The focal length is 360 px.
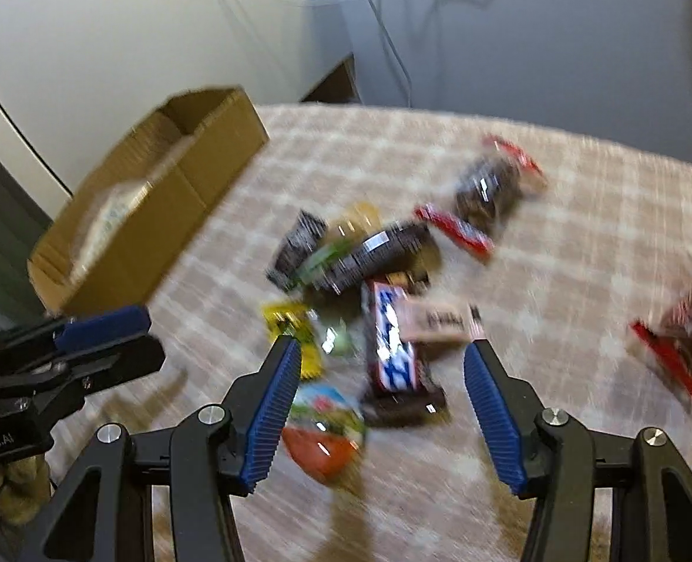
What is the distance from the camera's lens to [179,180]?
259 mm

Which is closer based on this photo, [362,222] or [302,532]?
[302,532]

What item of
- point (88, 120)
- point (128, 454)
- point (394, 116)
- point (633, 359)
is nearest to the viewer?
point (128, 454)

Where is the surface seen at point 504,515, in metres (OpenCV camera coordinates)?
(0.067, 0.106, 0.125)

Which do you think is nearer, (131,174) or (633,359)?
(633,359)

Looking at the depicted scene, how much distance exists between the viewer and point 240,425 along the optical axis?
0.079 m

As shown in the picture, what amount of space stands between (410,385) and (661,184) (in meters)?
0.221

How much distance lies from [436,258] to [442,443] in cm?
10.6

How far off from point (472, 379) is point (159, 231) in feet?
0.824

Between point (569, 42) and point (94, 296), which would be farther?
point (569, 42)

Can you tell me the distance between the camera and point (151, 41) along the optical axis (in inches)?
14.02

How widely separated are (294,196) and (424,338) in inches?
6.46

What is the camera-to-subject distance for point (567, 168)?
0.683ft

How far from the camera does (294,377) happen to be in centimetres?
11.4

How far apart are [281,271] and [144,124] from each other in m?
0.299

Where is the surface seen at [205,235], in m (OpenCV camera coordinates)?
(-0.119, -0.037, 0.289)

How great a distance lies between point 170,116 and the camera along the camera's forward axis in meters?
0.380

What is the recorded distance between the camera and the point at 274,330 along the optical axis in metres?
0.205

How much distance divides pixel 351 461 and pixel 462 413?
5.6cm

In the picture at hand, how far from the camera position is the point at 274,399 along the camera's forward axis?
94 mm

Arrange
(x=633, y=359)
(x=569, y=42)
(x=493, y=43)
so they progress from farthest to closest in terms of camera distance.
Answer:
(x=493, y=43) > (x=569, y=42) > (x=633, y=359)

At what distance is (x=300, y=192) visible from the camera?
0.277 meters

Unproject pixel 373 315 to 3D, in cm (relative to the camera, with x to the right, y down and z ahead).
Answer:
(1.4, 1.7, 17.9)
